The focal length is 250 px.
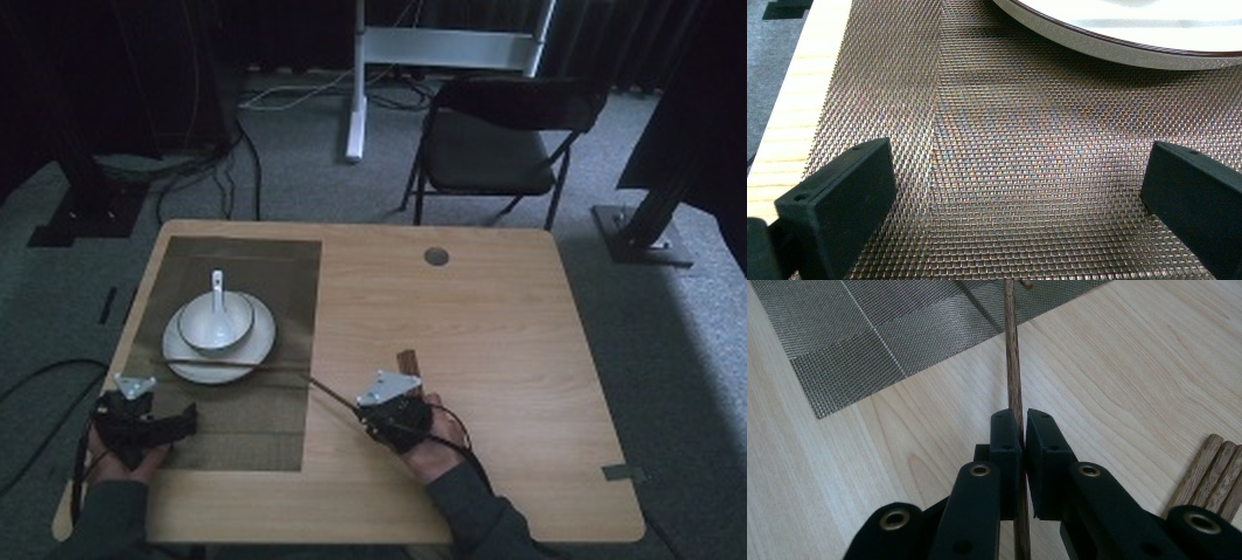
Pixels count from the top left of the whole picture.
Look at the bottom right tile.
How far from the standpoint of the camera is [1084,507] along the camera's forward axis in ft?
0.203

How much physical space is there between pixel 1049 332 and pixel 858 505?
17.0 centimetres

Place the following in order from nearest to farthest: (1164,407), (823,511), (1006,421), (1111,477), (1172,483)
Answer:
(1111,477) → (1006,421) → (823,511) → (1172,483) → (1164,407)

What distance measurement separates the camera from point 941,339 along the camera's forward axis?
180 mm

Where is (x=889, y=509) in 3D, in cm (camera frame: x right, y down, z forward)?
(-2.5, 2.2, 6.1)

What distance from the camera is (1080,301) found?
0.212m

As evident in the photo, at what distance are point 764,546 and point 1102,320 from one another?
25.4cm

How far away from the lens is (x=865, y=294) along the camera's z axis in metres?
0.192

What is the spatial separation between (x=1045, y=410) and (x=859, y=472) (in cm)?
11.4

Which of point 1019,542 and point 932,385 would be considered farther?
point 932,385

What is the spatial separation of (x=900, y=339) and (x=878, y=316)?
0.027m

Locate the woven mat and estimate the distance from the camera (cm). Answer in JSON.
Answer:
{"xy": [854, 356], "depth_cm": 16.7}

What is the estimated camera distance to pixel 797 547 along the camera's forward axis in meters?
0.118

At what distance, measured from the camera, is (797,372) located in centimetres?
15.8

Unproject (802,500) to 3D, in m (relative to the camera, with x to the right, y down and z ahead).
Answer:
(-0.096, 0.041, 0.127)

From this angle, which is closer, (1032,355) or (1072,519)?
(1072,519)

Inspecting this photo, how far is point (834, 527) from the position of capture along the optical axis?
4.83 inches

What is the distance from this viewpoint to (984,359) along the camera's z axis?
176 mm
